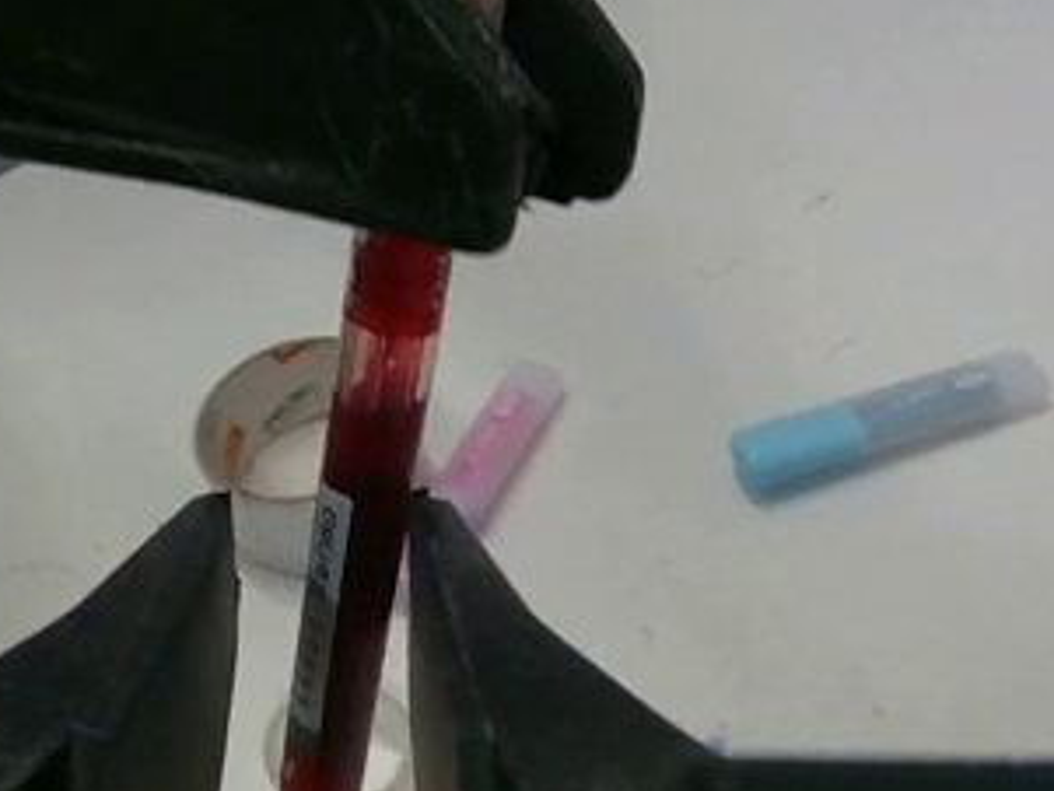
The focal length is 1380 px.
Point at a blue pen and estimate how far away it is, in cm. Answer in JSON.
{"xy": [786, 453], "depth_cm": 49.5}
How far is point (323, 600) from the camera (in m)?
0.14
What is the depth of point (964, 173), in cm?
59.5
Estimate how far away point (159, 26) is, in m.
0.12
